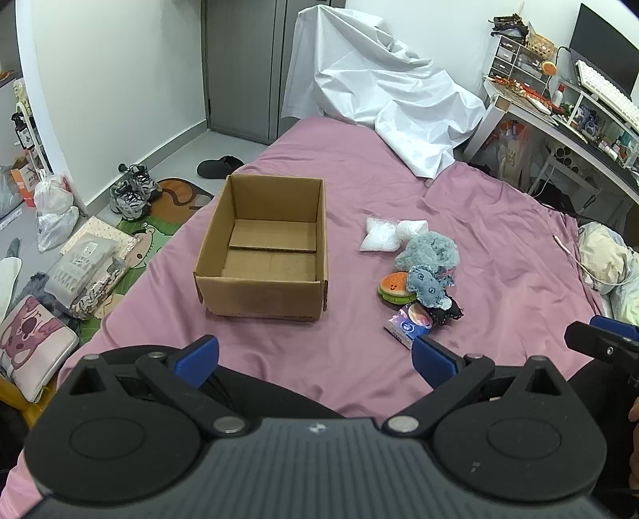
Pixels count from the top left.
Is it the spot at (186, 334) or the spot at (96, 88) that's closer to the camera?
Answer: The spot at (186, 334)
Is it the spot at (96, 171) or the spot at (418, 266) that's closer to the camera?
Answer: The spot at (418, 266)
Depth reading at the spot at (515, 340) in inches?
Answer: Around 15.8 in
